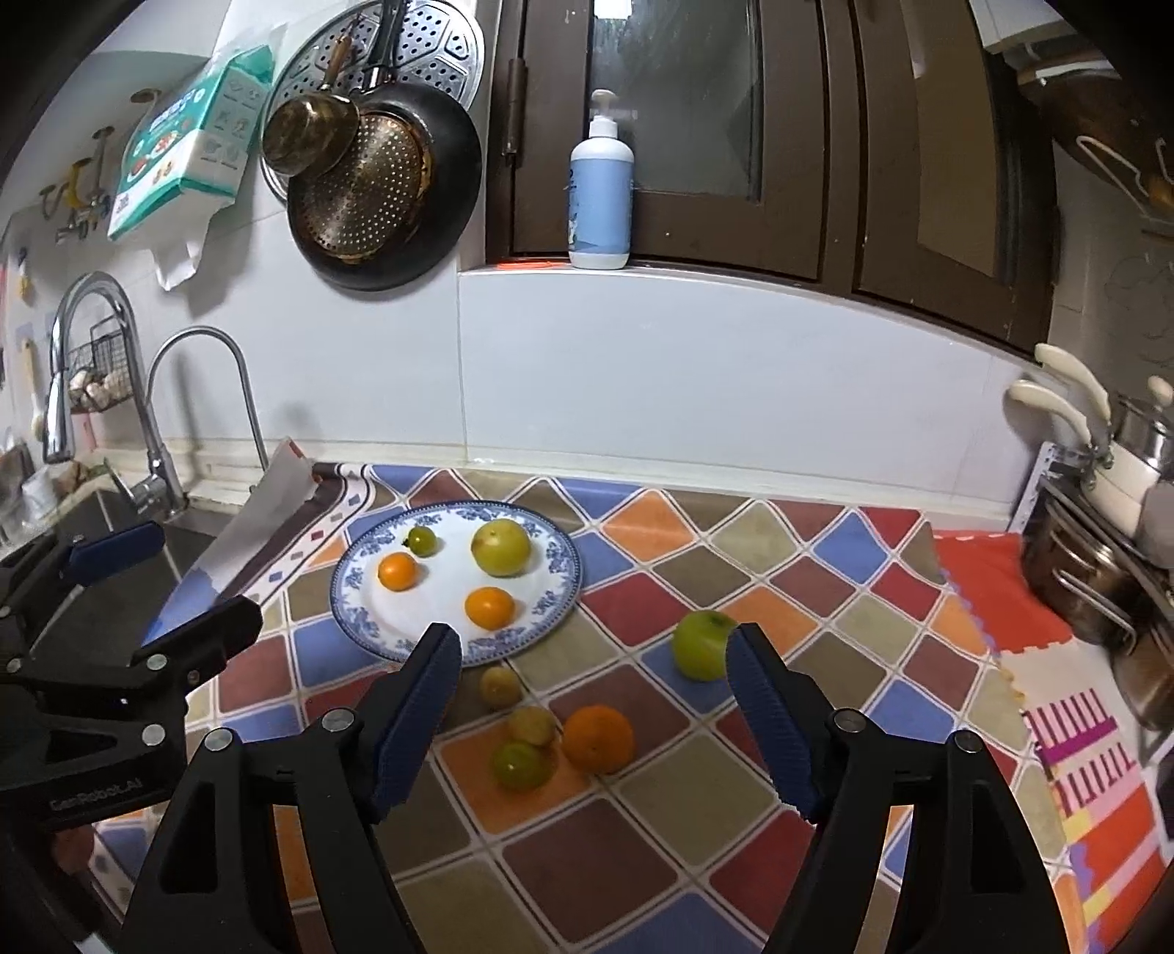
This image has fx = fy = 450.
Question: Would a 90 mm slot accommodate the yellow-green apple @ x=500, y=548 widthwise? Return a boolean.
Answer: True

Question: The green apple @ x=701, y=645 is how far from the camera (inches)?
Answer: 10.8 in.

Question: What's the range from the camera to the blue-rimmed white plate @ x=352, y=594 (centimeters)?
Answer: 33.3 cm.

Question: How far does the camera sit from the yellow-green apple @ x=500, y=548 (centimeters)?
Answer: 35.5 cm.

